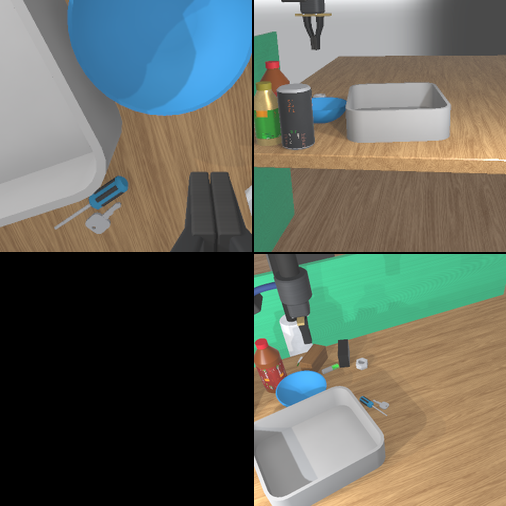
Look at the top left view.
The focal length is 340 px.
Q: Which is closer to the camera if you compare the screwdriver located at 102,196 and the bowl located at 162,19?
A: the bowl
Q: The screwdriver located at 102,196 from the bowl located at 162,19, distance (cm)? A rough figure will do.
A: about 17 cm
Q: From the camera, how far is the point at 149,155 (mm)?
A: about 328 mm
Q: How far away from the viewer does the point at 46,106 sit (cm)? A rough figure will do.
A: about 32 cm
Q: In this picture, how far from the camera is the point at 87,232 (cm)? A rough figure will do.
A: about 38 cm
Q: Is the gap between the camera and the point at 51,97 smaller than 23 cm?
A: no
